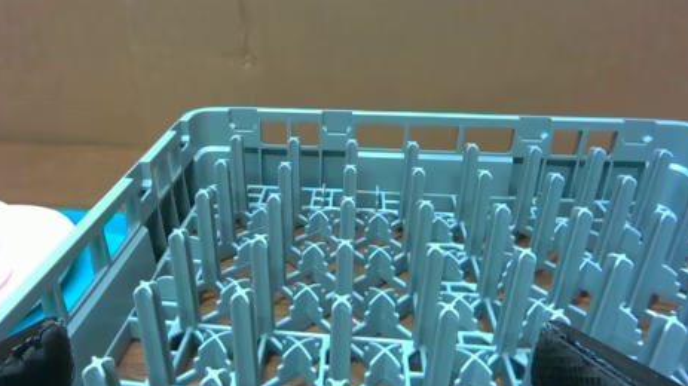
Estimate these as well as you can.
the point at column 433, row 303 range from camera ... 30.7 cm.
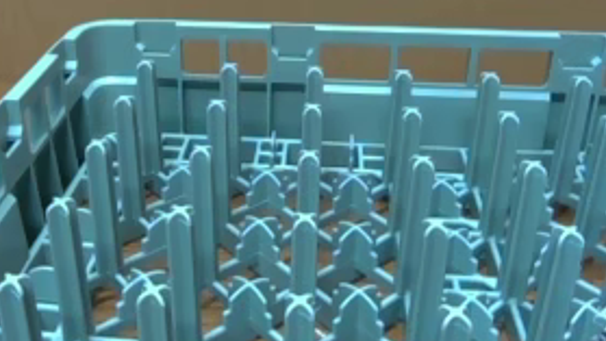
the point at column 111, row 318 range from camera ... 36.4 cm.
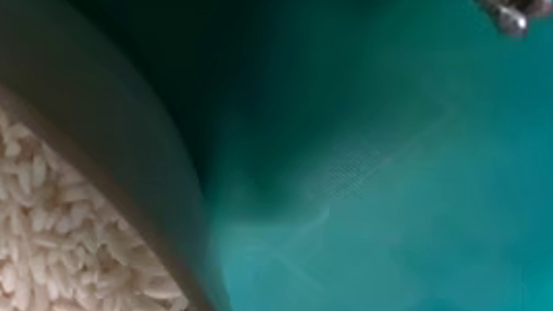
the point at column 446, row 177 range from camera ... 11.0 cm.
